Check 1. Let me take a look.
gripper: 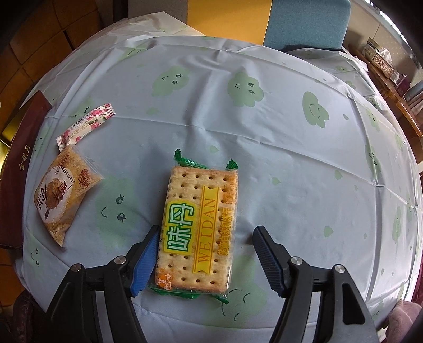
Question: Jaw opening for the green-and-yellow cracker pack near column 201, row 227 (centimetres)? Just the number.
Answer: 4.6

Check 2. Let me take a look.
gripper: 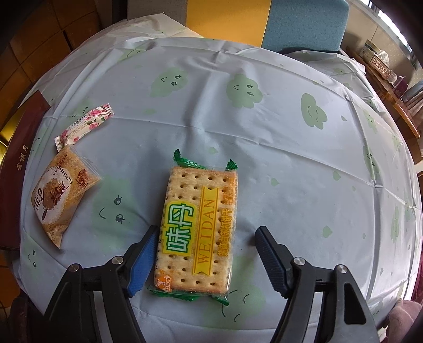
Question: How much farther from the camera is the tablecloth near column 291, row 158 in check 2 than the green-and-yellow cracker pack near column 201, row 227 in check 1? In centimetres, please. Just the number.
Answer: 3.9

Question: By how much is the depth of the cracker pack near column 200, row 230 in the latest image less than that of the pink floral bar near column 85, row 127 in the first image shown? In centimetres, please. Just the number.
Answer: 3.1

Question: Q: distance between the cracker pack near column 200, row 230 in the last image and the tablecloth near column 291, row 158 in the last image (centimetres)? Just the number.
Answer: 10.7

